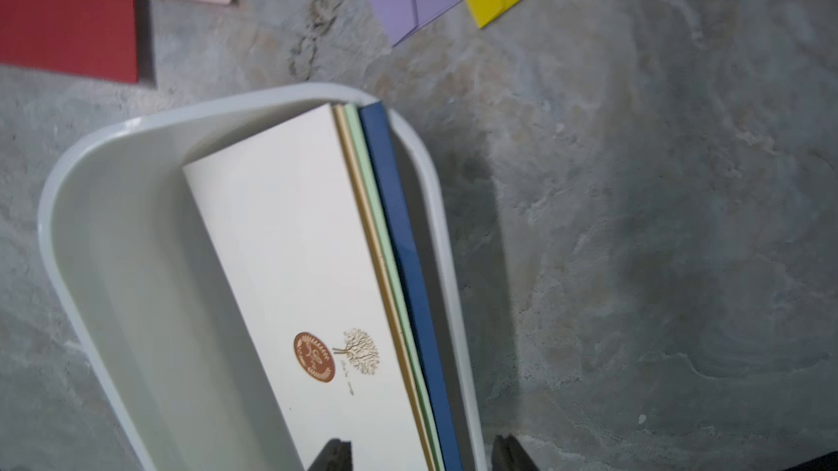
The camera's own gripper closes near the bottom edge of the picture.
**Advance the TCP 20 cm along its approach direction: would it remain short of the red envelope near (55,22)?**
No.

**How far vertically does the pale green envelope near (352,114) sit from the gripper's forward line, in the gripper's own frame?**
Up: 7.9 cm.

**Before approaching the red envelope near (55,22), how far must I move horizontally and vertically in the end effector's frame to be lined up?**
Left: 17.9 cm, up: 11.4 cm.

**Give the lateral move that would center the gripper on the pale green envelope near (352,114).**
Left: 2.6 cm.

